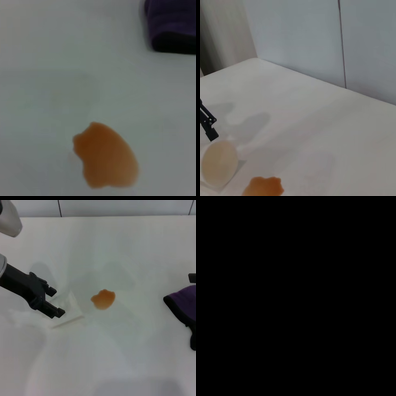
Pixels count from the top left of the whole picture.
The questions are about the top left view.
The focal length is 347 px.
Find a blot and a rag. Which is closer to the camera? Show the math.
Blot: at (107, 155), depth: about 29.7 cm
Rag: at (184, 17), depth: about 38.5 cm
Compare the depths: 29.7 < 38.5
Closer: blot
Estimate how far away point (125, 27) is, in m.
0.402
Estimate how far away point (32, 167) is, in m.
0.278
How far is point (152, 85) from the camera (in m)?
0.356
